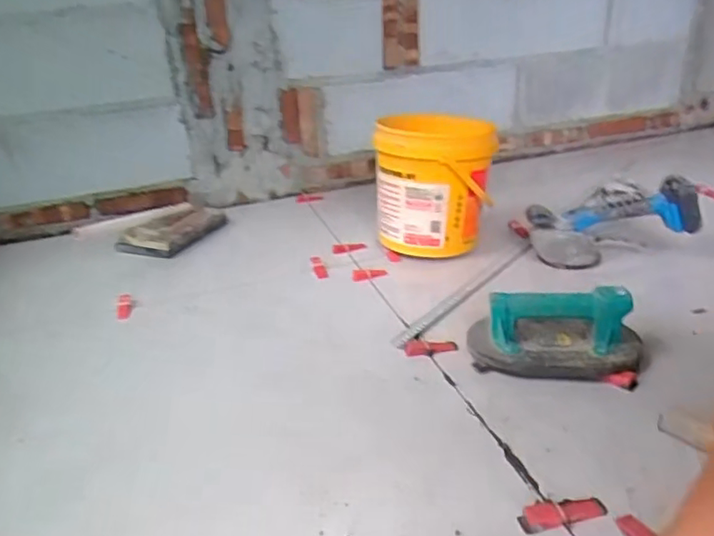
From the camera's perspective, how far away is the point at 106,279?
1153 mm

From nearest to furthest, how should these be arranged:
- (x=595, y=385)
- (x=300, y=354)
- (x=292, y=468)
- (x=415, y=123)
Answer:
(x=292, y=468), (x=595, y=385), (x=300, y=354), (x=415, y=123)

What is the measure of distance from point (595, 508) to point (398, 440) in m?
0.230

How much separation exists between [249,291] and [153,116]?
0.544m

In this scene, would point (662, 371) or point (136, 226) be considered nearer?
point (662, 371)

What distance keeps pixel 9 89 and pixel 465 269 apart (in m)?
1.054

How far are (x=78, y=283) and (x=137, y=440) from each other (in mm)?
544

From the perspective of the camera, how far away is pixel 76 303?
3.542 ft

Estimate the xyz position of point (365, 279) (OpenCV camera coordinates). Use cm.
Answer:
(1.7, 2.3, 109.2)

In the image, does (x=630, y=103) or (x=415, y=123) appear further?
(x=630, y=103)

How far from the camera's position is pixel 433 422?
73.0 cm

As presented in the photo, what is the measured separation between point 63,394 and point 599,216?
960 millimetres

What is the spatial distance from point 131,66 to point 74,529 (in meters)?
0.998

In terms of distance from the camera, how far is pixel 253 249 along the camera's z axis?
1227 mm

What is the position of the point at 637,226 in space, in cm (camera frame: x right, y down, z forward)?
(53.9, -8.0, 109.8)

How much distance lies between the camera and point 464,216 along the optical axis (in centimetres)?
111.2

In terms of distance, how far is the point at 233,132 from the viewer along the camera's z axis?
1418mm

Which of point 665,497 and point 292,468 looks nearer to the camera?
point 665,497

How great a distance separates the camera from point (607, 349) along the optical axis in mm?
782

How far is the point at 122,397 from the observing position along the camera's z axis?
81.7cm

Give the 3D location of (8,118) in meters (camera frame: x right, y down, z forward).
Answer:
(-0.769, -0.330, 1.259)

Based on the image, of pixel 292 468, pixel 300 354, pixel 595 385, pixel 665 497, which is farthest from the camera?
pixel 300 354

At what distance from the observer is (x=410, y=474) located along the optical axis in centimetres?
65.3
